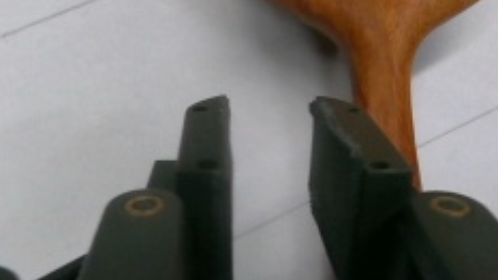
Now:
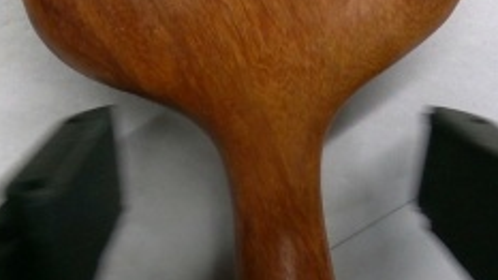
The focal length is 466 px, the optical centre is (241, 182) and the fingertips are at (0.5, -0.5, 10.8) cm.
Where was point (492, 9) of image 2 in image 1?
out of view
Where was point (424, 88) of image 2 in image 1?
[466, 55]
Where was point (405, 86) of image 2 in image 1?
[453, 52]
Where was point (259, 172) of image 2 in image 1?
[377, 67]
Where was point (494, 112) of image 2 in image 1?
out of view
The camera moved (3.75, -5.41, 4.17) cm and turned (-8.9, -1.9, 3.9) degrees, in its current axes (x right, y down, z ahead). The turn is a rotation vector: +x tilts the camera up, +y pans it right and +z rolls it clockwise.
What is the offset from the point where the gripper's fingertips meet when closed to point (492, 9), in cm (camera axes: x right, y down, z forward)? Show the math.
Match in image 1: out of view, so can't triangulate
Depth ≈ 11.5 cm
Right of the camera = (x - centre x) · depth / focal length = (492 - 241) · 11.5 / 466 = 6.2 cm
Down from the camera = (y - centre y) · depth / focal length = (9 - 182) · 11.5 / 466 = -4.3 cm
From the fingertips = (right, down, depth) - fingertips = (6.2, -4.3, 11.5) - (0.5, -0.5, 10.8) = (5.7, -3.8, 0.7) cm
Between the fingers? no
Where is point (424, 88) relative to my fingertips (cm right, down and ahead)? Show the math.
Match in image 1: (466, 55)
Lens distortion: small
Without the rotation = (466, 55) rotated by (8.9, 1.9, -3.9) degrees = (487, -47)
Disparity in y = -47 - 88 = -135 px
Pixels from centre = -47 - 182 = -229 px
Depth = (focal length · move down - pixels from centre · move ahead) / disparity = (466 · (-5.41) - (-229) · 4.17) / (-135) = (-2521.06 - (-954.93)) / (-135) = -1566.13 / (-135) = 11.6 cm
Right of the camera = (x - centre x) · depth / focal length = (424 - 241) · 11.6 / 466 = 4.6 cm
Down from the camera = (y - centre y) · depth / focal length = (88 - 182) · 11.6 / 466 = -2.3 cm
From the fingertips = (right, down, depth) - fingertips = (4.6, -2.3, 11.6) - (0.5, -0.5, 10.8) = (4.1, -1.8, 0.8) cm
Between the fingers? maybe
